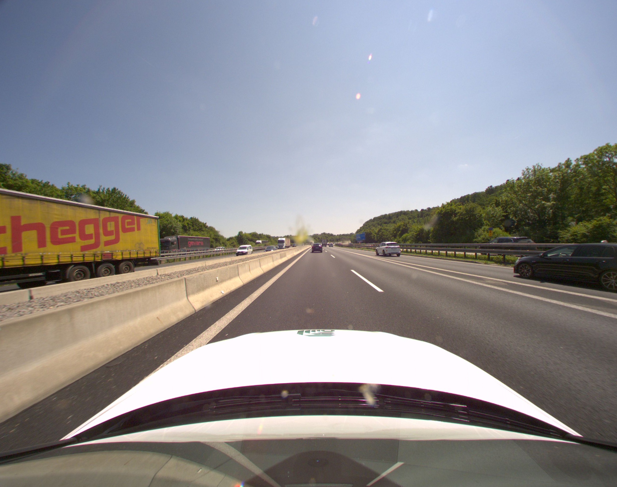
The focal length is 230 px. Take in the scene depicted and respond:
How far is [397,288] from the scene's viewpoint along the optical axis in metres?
7.83

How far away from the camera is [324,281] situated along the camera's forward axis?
9.40 m

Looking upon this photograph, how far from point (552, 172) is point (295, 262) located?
203ft

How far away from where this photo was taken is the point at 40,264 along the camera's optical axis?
31.0 feet

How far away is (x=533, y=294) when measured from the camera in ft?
21.5

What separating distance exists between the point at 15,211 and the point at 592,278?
2035 cm

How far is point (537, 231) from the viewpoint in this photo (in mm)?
47535

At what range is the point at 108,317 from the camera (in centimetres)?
328

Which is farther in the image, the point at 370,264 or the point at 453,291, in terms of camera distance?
the point at 370,264

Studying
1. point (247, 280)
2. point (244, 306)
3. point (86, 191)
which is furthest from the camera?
point (86, 191)

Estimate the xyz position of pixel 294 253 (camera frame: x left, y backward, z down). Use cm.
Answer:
(246, -3058, 150)

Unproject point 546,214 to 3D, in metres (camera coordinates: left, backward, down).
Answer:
(-44.12, -43.61, -5.22)

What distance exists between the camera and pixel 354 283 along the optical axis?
878 cm

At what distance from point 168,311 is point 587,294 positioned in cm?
1055

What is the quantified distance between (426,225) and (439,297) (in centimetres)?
6752

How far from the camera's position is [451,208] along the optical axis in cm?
4943

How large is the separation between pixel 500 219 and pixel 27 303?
67165 millimetres

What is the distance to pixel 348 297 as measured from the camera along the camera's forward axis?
6491 millimetres

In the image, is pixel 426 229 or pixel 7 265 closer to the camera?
pixel 7 265

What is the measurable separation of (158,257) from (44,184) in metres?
40.8

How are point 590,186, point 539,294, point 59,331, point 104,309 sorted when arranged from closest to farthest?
point 59,331
point 104,309
point 539,294
point 590,186

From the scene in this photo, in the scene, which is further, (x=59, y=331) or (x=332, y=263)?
(x=332, y=263)

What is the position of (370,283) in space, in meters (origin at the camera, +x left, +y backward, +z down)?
(-2.17, -8.71, 1.55)
